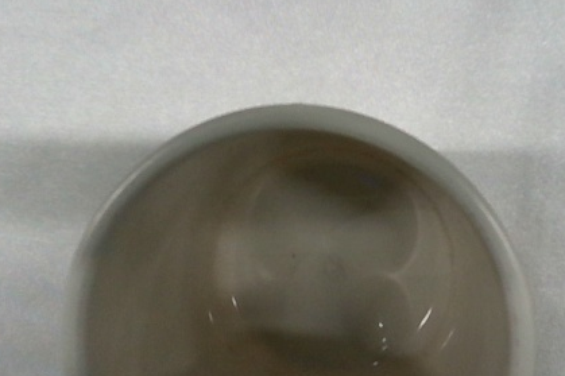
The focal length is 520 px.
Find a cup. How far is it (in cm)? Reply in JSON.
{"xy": [300, 336], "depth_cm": 17.3}
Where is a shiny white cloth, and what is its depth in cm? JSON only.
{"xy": [111, 7], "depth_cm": 18.8}
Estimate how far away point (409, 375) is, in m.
0.162
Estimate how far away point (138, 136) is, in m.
0.189
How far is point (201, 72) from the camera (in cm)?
18.6
